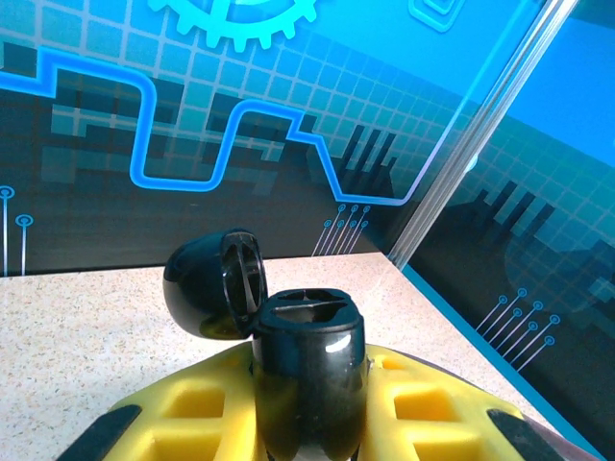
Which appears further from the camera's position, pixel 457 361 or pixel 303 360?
pixel 457 361

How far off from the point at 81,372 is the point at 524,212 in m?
0.795

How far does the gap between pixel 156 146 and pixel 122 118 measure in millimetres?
54

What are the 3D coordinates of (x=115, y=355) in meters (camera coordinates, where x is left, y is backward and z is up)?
(0.232, -0.450, -0.153)

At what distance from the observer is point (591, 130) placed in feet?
2.174

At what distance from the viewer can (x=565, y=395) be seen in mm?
693

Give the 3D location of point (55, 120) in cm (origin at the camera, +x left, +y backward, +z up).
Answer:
(28.0, -41.2, 12.2)

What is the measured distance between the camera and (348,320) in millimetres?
65

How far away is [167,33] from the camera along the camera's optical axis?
418 millimetres

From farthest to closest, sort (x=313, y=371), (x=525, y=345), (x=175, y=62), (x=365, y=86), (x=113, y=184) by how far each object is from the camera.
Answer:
(x=525, y=345)
(x=365, y=86)
(x=113, y=184)
(x=175, y=62)
(x=313, y=371)

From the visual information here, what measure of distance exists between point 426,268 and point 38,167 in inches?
31.74

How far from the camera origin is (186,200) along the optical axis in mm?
562

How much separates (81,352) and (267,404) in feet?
1.521

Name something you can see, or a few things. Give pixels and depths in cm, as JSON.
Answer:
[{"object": "lid", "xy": [214, 283], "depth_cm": 8.3}, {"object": "black charging case", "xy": [307, 354], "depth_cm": 6.1}]

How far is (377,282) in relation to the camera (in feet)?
2.692

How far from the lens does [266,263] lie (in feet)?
2.371

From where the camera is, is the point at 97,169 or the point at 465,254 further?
the point at 465,254

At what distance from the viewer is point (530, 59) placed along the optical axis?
720 mm
